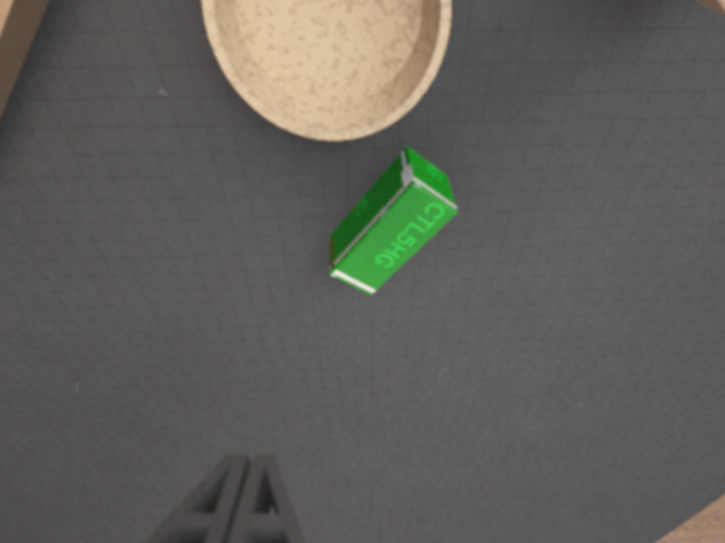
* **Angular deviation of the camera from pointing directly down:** 42°
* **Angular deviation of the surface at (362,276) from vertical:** 90°
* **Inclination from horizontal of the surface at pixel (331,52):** 0°
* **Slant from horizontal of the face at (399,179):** 90°
